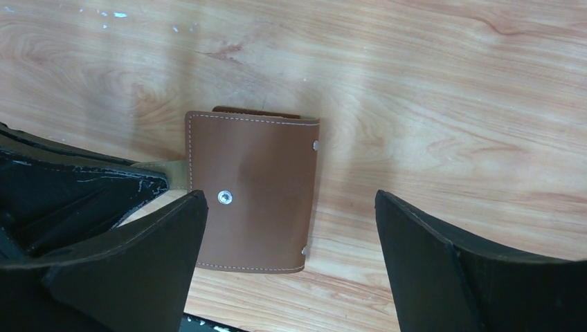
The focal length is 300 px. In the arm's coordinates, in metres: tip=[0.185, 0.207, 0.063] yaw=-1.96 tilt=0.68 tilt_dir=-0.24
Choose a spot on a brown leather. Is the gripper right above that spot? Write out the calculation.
Brown leather: pixel (251, 153)
Going straight down, the gripper lands at: (288, 182)
Offset right in the picture ≈ -0.022 m
Offset up in the picture ≈ 0.018 m
Picture right, in the arm's axes = (cos(yaw), sin(yaw)) = (cos(-1.96), sin(-1.96)) = (-0.379, -0.925)
Picture up, in the arm's axes = (-sin(yaw), cos(yaw)) = (0.925, -0.379)
Move = offset right × picture right + offset up × picture up = -0.022 × (-0.379, -0.925) + 0.018 × (0.925, -0.379) = (0.025, 0.014) m
New position = tip + move = (0.185, 0.207) + (0.025, 0.014) = (0.210, 0.221) m
Length of the move = √(0.025² + 0.014²) = 0.029 m
Lined up (within 0.02 m)? 0.029 ≥ 0.02, so no
